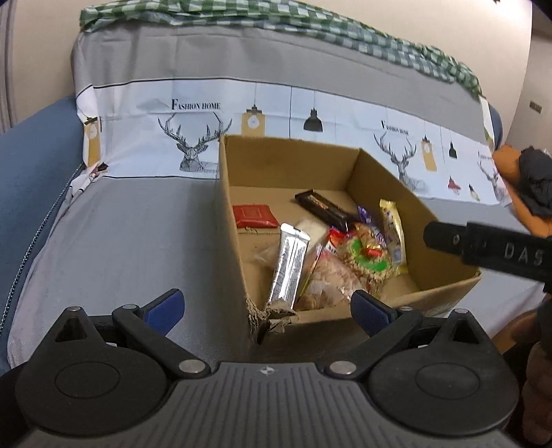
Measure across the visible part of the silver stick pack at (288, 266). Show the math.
True size ~ 3.0 cm
Opposite edges: (276, 265), (301, 269)
Apparent size = sqrt((301 - 276)**2 + (269 - 265)**2) = 25 px
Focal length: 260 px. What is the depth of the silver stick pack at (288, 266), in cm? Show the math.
Distance = focal length * true size / apparent size = 260 * 3.0 / 25 = 31.2 cm
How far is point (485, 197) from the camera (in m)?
0.766
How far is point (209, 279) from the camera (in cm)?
33.5
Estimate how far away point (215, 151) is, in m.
0.613
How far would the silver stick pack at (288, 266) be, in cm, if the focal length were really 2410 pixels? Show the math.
Distance = focal length * true size / apparent size = 2410 * 3.0 / 25 = 289.2 cm
